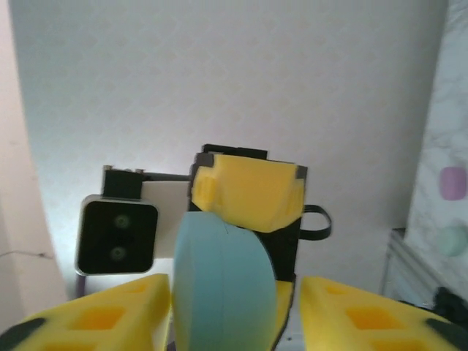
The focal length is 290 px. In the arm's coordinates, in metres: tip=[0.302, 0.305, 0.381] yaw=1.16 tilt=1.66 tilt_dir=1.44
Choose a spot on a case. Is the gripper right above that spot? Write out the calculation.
Case: pixel (223, 281)
Spot straight below the gripper: right of the picture
Gap right in the picture ≈ -0.006 m
Gap up in the picture ≈ -0.016 m
Picture right, in the arm's axes = (cos(yaw), sin(yaw)) = (cos(1.16), sin(1.16)) = (0.399, 0.917)
Picture up, in the arm's axes = (-sin(yaw), cos(yaw)) = (-0.917, 0.399)
Move = gap right × picture right + gap up × picture up = -0.006 × (0.399, 0.917) + (-0.016) × (-0.917, 0.399) = (0.012, -0.012) m
New position = tip + move = (0.302, 0.305) + (0.012, -0.012) = (0.314, 0.293) m
Length of the move = √(0.012² + (-0.012)²) = 0.017 m
Lined up (within 0.02 m)? 0.017 < 0.02, so yes
